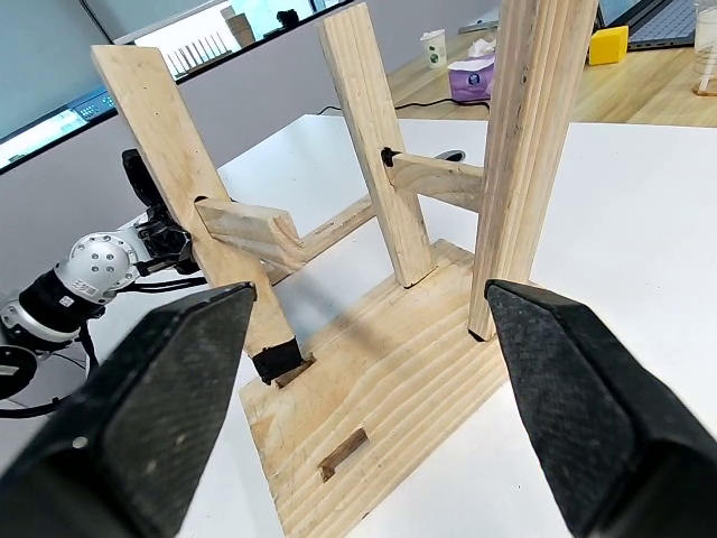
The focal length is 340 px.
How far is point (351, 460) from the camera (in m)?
0.23
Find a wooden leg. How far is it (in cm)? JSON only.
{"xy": [350, 44], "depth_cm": 23.7}
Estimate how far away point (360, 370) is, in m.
0.28
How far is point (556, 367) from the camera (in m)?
0.07
